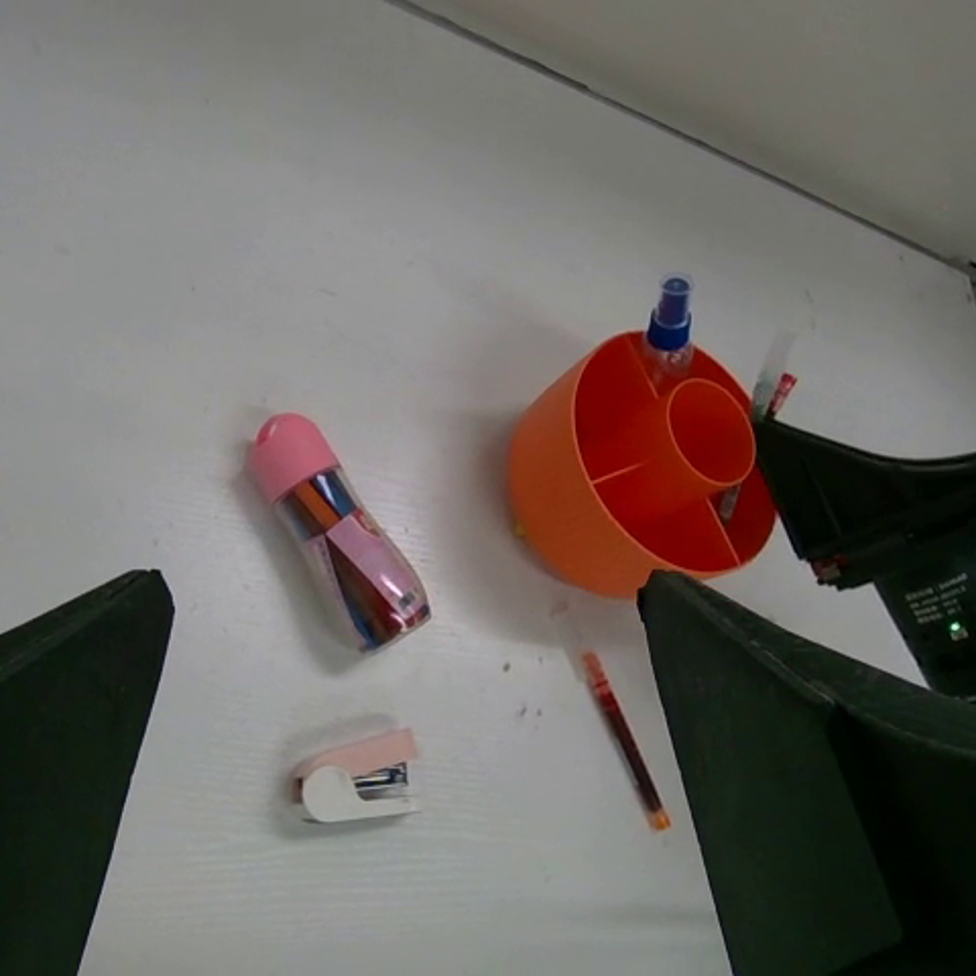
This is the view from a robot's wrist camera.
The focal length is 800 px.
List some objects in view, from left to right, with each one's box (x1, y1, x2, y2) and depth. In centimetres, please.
- pink stapler: [293, 728, 419, 824]; 38.7 cm
- orange desk organizer: [508, 331, 777, 598]; 44.2 cm

